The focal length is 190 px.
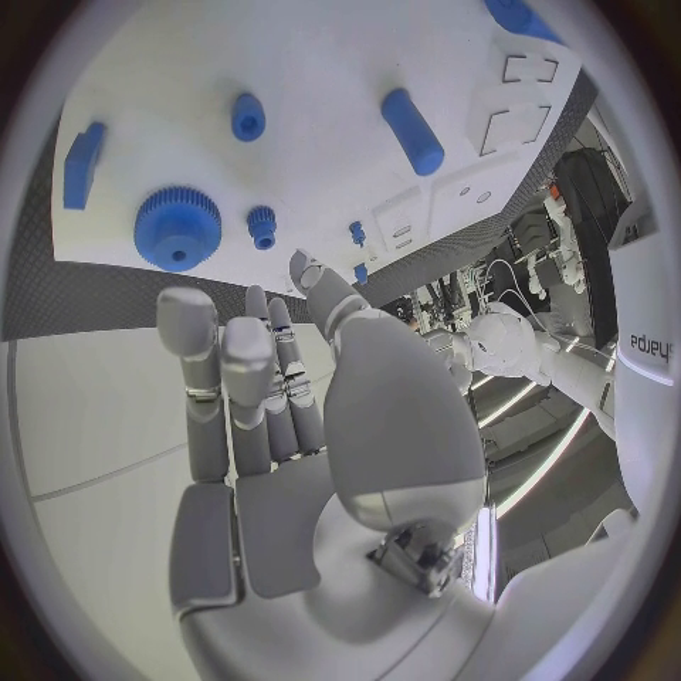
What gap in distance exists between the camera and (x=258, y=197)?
0.369 feet

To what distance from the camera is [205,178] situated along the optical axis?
0.260ft

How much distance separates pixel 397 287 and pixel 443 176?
15.53 inches

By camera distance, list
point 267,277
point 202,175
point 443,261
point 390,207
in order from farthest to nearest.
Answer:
point 443,261 > point 267,277 > point 390,207 > point 202,175

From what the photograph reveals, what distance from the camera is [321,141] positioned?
0.291 feet

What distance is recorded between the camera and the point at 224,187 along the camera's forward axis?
0.304 feet

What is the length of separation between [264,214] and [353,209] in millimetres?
83

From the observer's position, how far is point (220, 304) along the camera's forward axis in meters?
0.237

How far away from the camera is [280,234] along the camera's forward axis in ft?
0.525

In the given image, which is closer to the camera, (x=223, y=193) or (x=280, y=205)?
(x=223, y=193)

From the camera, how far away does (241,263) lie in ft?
0.574

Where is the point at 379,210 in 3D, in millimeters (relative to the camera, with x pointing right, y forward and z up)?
(45, 174, 105)

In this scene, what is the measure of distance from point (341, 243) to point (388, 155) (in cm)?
10.6

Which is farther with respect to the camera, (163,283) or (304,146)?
(163,283)

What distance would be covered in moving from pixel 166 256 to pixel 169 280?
0.073m

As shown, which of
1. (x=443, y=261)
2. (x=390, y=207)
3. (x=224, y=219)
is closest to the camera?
(x=224, y=219)

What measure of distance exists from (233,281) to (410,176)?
20.3 centimetres

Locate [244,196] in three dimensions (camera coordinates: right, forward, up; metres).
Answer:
(-0.060, 0.106, 0.077)

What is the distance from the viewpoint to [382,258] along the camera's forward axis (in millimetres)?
291

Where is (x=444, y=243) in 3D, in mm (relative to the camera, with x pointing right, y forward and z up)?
(213, 321, 152)

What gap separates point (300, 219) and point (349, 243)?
0.272 feet

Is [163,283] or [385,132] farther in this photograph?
[163,283]

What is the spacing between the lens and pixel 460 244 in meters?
0.356
